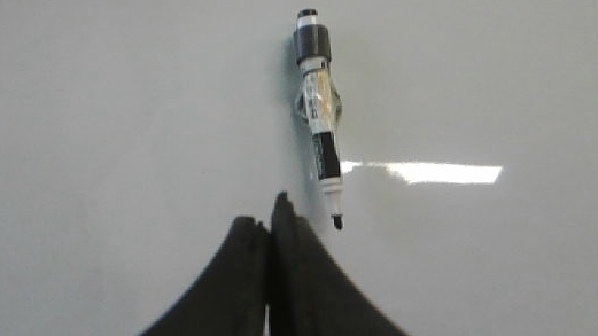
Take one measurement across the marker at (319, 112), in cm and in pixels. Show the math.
True size ~ 14.0 cm
Opposite edges: (301, 10), (341, 229)
Size in pixels = sqrt((341 - 301)**2 + (229 - 10)**2) = 223 px
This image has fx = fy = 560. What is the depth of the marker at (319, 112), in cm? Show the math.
Depth = focal length * true size / size in pixels = 560 * 14.0 / 223 = 35.2 cm
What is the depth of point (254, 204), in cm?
36.6
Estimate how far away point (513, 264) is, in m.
0.359
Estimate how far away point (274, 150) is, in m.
0.371
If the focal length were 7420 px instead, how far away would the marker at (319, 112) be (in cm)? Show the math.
Depth = focal length * true size / size in pixels = 7420 * 14.0 / 223 = 465.8 cm
